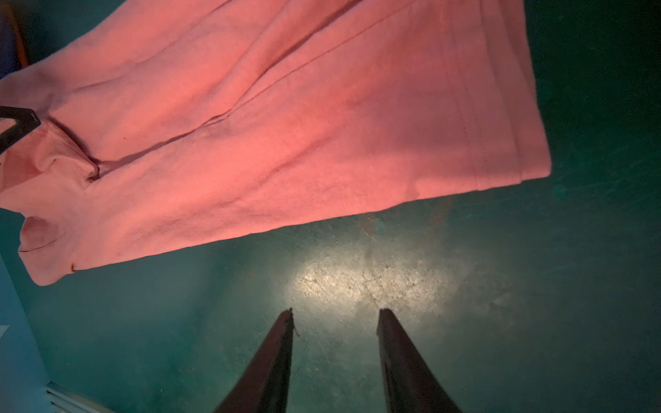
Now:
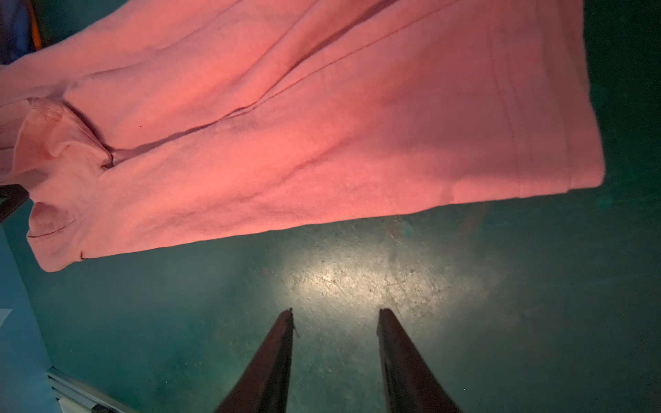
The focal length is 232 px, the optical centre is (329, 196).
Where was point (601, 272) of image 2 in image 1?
[560, 258]
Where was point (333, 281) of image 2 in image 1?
[314, 280]
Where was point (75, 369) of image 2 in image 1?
[72, 382]
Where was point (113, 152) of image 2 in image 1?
[99, 164]
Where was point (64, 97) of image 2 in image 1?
[49, 113]
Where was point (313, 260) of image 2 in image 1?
[294, 261]
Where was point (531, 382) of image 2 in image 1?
[504, 369]
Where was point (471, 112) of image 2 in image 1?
[428, 111]
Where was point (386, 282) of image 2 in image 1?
[364, 279]
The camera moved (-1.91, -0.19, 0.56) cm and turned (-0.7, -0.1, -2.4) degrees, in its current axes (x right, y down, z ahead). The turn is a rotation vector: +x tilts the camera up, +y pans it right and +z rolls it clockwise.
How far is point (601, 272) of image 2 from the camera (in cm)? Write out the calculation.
In image 1: (560, 258)
Lens distortion: small
With the camera's turn undone = (560, 258) rotated by (0.7, 0.1, 2.4) degrees = (557, 265)
Disparity in x = 557 - 601 = -44 px
Pixels from centre = 557 - 329 = 228 px
Depth = (focal length * move right - pixels from centre * move ahead) / disparity = (232 * (-1.91) - 228 * 0.56) / (-44) = (-443.12 - 127.68) / (-44) = -570.8 / (-44) = 13.0 cm
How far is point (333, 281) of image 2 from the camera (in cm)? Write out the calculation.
In image 1: (314, 280)
Lens distortion: small
With the camera's turn undone = (314, 280) rotated by (0.7, 0.1, 2.4) degrees = (311, 276)
Disparity in x = 311 - 333 = -22 px
Pixels from centre = 311 - 329 = -18 px
Depth = (focal length * move right - pixels from centre * move ahead) / disparity = (232 * (-1.91) - (-18) * 0.56) / (-22) = (-443.12 - (-10.08)) / (-22) = -433.04 / (-22) = 19.7 cm
